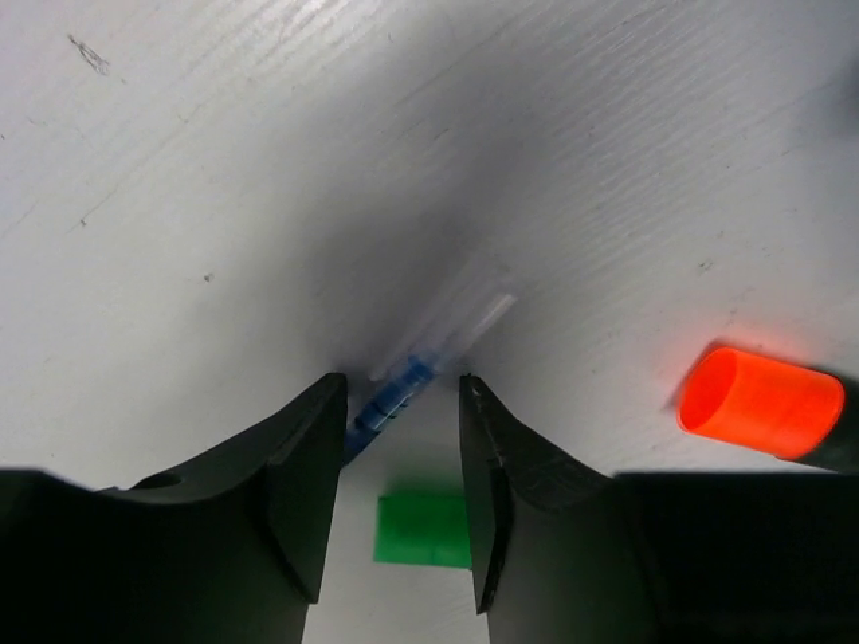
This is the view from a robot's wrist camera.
which way to nudge the arm for the orange cap, left or right
Use a full sentence.
With the gripper as reference, the orange cap sits to the right.
How far from the camera would you say the orange cap is? Use a full sentence.
In camera coordinates, the orange cap has a depth of 13.2 cm.
